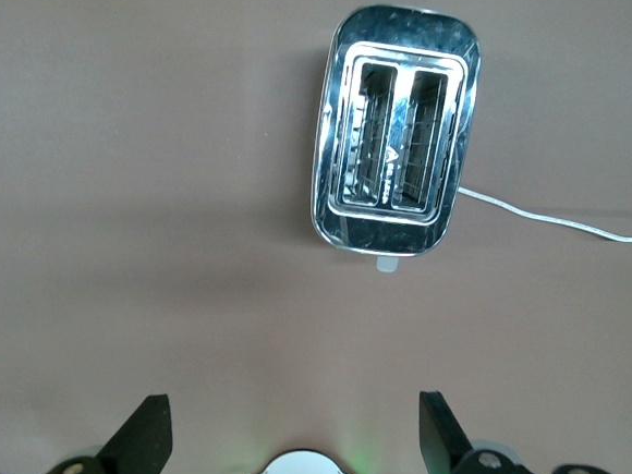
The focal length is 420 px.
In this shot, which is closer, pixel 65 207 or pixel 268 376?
pixel 65 207

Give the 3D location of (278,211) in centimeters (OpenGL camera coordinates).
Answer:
(-5.5, 3.7, -62.3)

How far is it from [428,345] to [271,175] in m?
0.37

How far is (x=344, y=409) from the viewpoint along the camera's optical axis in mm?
700

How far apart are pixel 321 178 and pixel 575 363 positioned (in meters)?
0.57

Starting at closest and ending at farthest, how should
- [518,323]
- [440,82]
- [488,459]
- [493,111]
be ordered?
1. [488,459]
2. [440,82]
3. [493,111]
4. [518,323]

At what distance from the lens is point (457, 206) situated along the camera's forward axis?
2.059 feet

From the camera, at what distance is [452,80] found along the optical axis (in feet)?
1.36

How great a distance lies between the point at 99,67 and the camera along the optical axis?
0.57 metres

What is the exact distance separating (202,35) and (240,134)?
13.6 cm

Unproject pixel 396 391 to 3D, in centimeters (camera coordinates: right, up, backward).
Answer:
(13.4, -25.8, -69.4)

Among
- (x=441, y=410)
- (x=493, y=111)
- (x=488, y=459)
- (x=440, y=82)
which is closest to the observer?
(x=488, y=459)

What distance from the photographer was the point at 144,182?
0.61 m

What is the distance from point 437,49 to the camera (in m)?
0.41

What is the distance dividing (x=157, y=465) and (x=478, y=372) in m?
0.66

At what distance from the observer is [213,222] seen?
2.048 feet

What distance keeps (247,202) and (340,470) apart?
19.36 inches

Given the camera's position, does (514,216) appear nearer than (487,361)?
Yes

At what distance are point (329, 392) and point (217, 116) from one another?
467 mm

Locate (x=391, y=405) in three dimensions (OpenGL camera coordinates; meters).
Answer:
(0.128, -0.285, -0.701)

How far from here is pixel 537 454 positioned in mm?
729

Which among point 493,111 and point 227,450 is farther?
point 227,450

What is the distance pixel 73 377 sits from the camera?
2.214 ft
